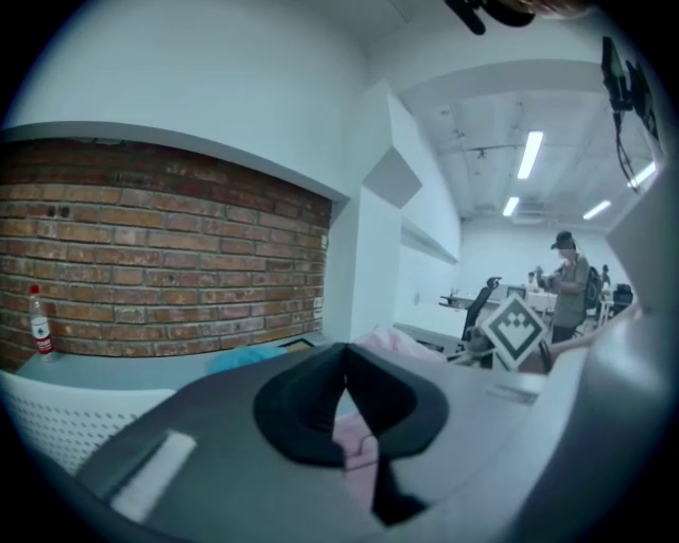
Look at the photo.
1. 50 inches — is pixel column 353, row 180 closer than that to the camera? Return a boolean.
True
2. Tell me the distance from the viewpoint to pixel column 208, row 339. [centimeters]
~44.0 centimeters.
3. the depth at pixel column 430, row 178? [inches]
~67.4 inches.
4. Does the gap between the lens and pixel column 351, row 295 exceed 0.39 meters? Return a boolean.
True
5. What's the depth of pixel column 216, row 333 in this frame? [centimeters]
~46.3 centimeters.
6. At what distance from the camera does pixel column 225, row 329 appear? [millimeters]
~486 millimeters.
